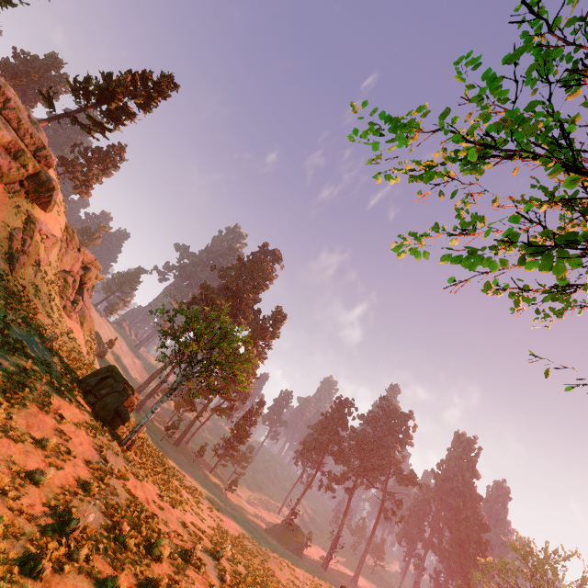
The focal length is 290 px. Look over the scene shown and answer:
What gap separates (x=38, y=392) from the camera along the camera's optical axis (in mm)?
12961

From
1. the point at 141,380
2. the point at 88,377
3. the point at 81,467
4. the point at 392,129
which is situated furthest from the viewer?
the point at 141,380

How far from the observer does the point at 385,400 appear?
72188 mm

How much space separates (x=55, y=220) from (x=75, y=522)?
24160mm

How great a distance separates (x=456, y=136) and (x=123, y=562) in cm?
1295

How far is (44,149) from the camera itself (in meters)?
20.5

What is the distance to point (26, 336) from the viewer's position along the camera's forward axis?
14750 mm

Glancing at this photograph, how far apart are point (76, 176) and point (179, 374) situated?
5308 cm

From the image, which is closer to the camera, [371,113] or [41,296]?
[371,113]

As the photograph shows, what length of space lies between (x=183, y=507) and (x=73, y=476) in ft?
39.5

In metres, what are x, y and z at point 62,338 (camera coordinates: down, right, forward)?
(3.59, -18.69, 23.69)

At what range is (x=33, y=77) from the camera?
205 ft

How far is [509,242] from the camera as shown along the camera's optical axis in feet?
13.8

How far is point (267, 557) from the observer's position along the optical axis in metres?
25.5

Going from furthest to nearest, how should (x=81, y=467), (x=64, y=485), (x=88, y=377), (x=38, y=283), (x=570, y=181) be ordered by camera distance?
(x=38, y=283), (x=88, y=377), (x=81, y=467), (x=64, y=485), (x=570, y=181)

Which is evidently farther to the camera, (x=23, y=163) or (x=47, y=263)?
(x=47, y=263)

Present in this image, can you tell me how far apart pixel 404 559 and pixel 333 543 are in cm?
2888

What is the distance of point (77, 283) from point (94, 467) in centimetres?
2116

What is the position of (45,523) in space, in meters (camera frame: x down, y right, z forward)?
(5.89, -6.39, 7.56)

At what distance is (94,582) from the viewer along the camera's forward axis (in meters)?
6.99

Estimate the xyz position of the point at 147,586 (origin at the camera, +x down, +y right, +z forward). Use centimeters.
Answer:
(802, -402, 806)

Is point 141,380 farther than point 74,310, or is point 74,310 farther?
point 141,380

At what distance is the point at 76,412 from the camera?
14602mm
